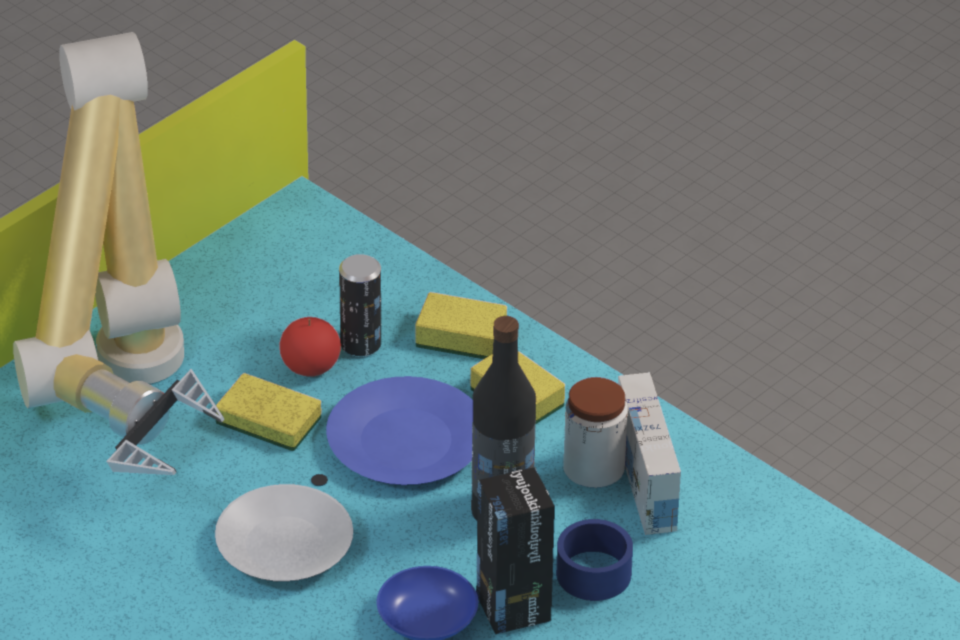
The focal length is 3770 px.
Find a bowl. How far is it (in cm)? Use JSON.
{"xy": [427, 602], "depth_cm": 448.7}
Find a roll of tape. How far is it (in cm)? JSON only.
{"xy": [589, 577], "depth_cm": 447.3}
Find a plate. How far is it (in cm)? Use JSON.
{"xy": [403, 430], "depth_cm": 471.4}
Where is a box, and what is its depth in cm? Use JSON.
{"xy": [515, 550], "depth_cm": 437.2}
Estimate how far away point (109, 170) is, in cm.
464.4
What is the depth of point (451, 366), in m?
4.81
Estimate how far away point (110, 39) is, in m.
4.64
